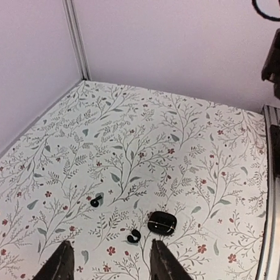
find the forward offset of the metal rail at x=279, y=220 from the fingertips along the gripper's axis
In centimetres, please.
Approx. 15.9cm.
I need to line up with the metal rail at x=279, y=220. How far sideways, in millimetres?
350mm right to line up with the metal rail at x=279, y=220.
